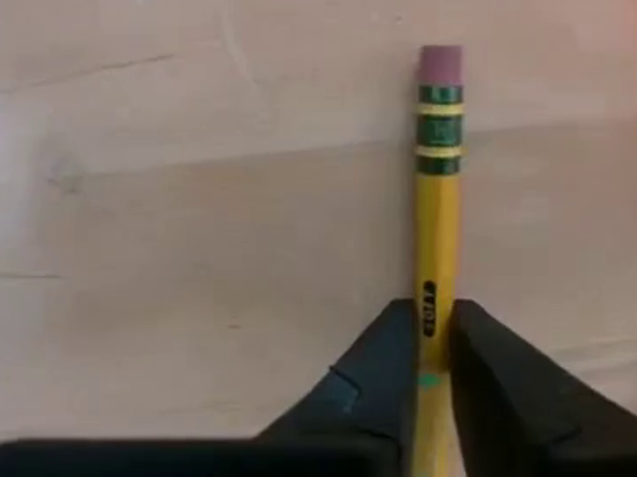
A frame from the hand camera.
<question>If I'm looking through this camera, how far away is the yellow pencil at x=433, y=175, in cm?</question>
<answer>Roughly 8.9 centimetres.</answer>
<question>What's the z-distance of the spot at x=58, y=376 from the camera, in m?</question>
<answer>Roughly 0.104 metres.</answer>
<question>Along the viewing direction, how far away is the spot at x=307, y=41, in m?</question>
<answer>Roughly 0.086 metres.</answer>
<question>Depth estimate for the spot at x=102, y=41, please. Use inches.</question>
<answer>Roughly 3.4 inches.</answer>
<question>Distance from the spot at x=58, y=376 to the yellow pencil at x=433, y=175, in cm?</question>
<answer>Roughly 7.3 centimetres.</answer>
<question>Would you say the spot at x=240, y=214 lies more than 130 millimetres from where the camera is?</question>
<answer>No.</answer>
